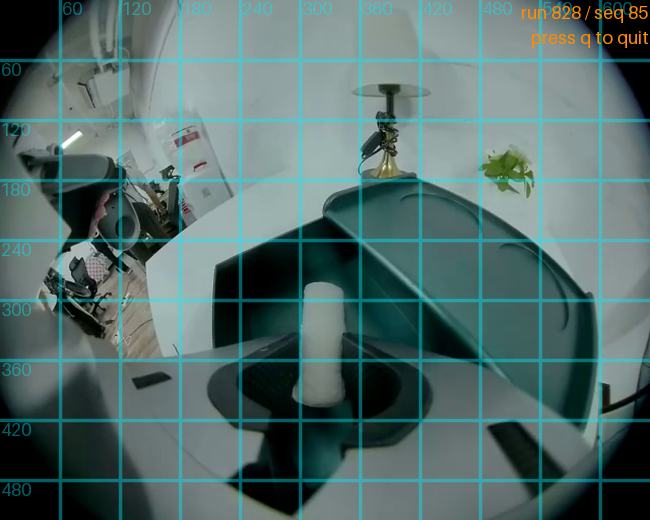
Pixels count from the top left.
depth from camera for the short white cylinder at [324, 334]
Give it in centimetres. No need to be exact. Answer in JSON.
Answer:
{"value_cm": 10}
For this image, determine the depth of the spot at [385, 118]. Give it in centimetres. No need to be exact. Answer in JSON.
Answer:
{"value_cm": 24}
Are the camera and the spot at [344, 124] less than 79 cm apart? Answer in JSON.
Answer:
{"value": true}
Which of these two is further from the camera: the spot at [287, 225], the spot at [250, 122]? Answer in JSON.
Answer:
{"value": "spot at [250, 122]"}
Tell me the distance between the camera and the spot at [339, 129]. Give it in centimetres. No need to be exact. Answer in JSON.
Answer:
{"value_cm": 39}
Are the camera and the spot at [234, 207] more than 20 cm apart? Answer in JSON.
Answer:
{"value": true}
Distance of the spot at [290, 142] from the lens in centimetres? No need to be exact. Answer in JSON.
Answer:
{"value_cm": 51}
